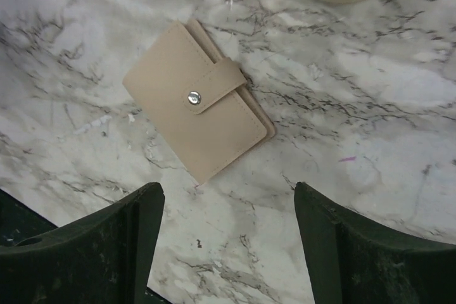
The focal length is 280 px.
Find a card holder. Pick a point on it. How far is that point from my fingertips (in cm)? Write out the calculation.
Where the fingertips would meet: at (227, 188), depth ≈ 14.9 cm
Card holder: at (184, 82), depth ≈ 20.1 cm
Ahead = object depth - fingertip depth = 20.1 - 14.9 = 5.2 cm
Right of the fingertips ≈ -3.3 cm
Down from the fingertips ≈ -7.1 cm
Straight-line distance = sqrt(ahead^2 + right^2 + down^2) = sqrt(5.2^2 + (-3.3)^2 + (-7.1)^2) = 9.4 cm
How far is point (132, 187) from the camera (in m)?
0.268
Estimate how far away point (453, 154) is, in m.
0.173
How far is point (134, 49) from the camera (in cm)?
22.4
